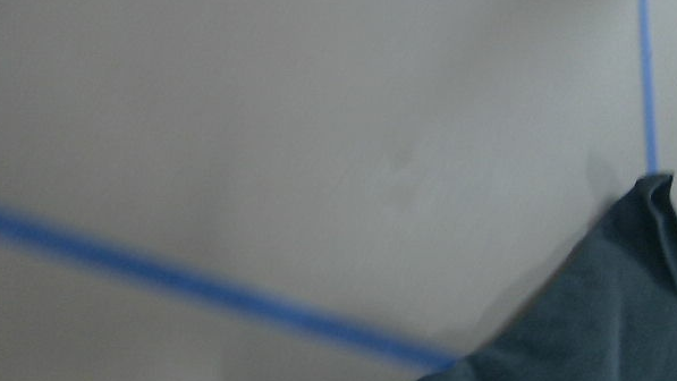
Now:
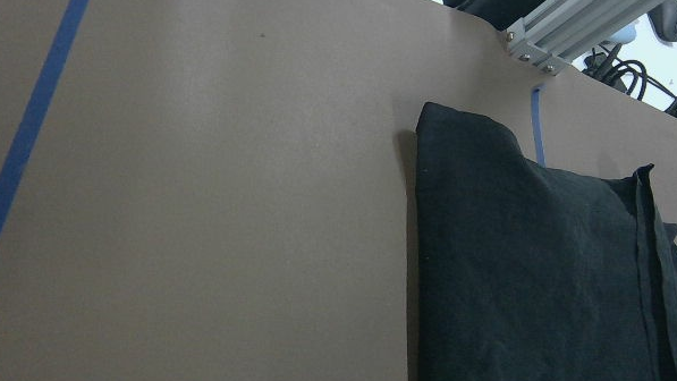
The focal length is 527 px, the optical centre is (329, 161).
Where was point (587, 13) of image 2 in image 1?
out of view
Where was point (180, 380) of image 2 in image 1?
[145, 147]
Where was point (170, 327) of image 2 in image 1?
[143, 89]
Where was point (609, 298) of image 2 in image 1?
out of view
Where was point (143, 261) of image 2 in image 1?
[121, 14]
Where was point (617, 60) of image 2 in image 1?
out of view
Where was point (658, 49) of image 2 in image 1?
out of view
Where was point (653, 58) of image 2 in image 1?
out of view
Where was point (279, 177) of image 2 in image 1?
out of view
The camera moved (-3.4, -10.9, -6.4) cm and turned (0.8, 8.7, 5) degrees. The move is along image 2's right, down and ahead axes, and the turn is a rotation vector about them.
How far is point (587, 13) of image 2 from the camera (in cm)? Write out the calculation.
Same point in image 1: out of view, so can't triangulate
Depth ≈ 47.0 cm
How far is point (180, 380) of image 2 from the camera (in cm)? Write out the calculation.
Same point in image 1: (145, 147)
Lens distortion: small
With the camera's turn undone = (145, 147) rotated by (-0.8, -8.7, -5) degrees = (49, 175)
Disparity in y = 175 - 380 = -205 px
Pixels from centre = 175 - 161 = 14 px
Depth = (focal length * move down - pixels from centre * move ahead) / disparity = (527 * (-10.9) - 14 * (-6.4)) / (-205) = (-5744.3 - (-89.6)) / (-205) = -5654.7 / (-205) = 27.6 cm
